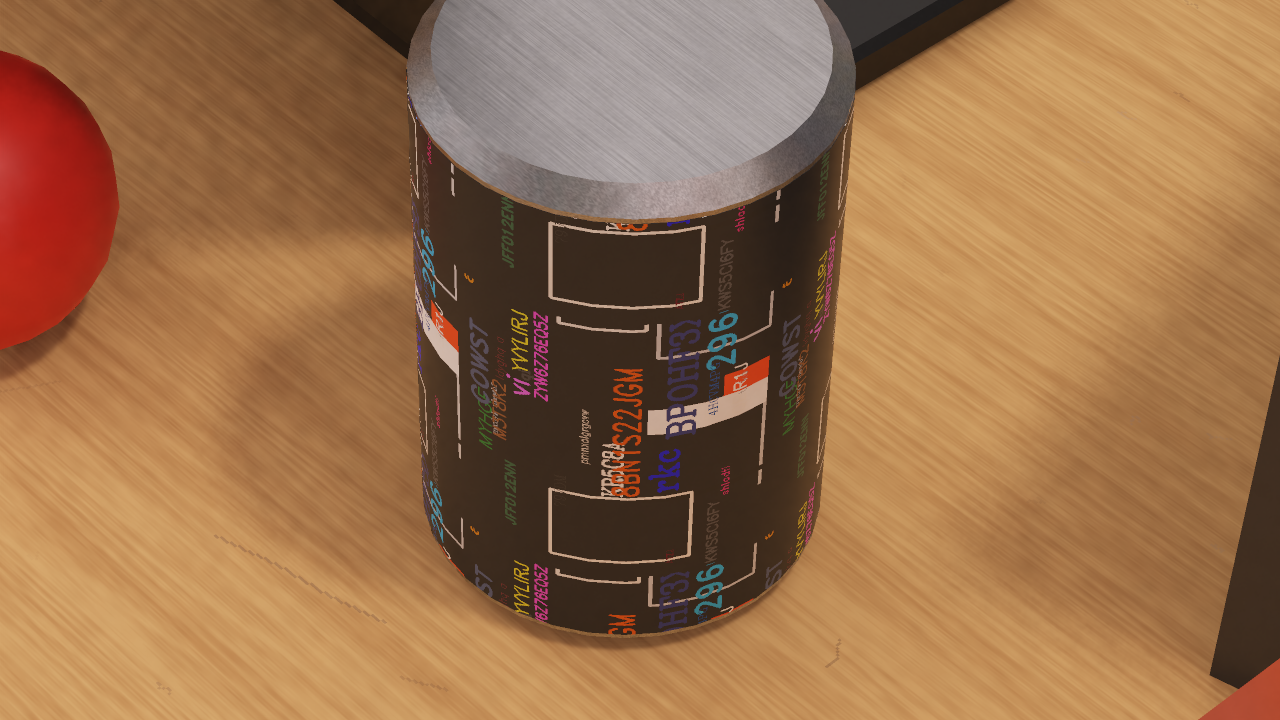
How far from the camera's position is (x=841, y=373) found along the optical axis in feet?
2.150

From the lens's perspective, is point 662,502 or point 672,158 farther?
point 662,502

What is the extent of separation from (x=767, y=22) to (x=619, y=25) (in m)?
0.025

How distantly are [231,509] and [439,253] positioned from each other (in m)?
0.093

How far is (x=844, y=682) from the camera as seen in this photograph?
601 mm

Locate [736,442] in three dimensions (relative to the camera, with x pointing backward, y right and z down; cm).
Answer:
(-57.3, 1.6, 1.4)

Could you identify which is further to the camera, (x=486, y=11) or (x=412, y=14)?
(x=412, y=14)

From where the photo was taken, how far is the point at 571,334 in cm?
54.9

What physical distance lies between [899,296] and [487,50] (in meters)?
0.147

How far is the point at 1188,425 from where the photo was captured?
64.7 cm

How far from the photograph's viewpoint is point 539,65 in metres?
0.549

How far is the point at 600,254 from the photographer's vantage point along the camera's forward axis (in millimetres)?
535

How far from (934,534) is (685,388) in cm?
8.7

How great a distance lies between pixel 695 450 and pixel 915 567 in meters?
0.069

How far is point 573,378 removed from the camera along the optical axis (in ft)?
1.826

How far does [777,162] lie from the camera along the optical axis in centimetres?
53.6

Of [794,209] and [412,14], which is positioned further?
[412,14]

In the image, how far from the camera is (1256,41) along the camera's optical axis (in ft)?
2.391

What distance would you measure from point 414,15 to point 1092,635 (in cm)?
19.1

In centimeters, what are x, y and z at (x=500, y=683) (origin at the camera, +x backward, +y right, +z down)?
(-59.9, -2.5, 5.7)

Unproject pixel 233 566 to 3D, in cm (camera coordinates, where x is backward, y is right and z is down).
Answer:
(-61.7, -7.4, 3.8)

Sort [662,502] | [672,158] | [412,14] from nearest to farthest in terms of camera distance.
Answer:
[672,158], [662,502], [412,14]

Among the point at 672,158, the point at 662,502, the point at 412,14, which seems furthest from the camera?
the point at 412,14
